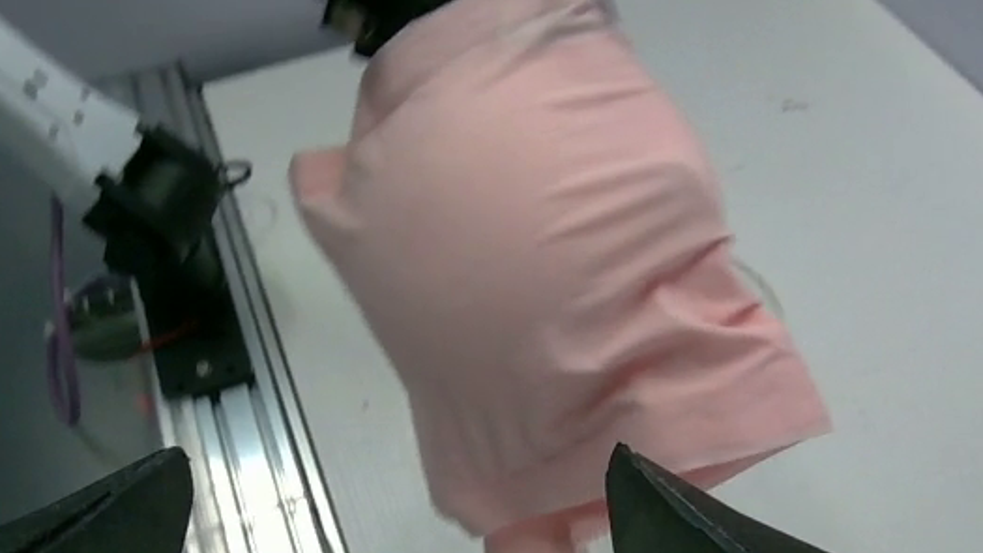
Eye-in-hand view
The Euclidean distance from the gripper fingertips to the fabric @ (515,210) is 0.089 m.
